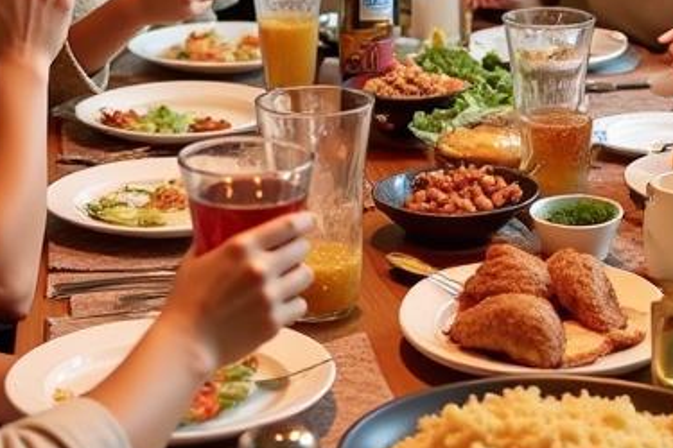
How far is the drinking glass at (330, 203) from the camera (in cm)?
176.5
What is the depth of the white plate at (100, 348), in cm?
159.8
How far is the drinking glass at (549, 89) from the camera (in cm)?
211.3
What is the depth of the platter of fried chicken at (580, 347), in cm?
170.0
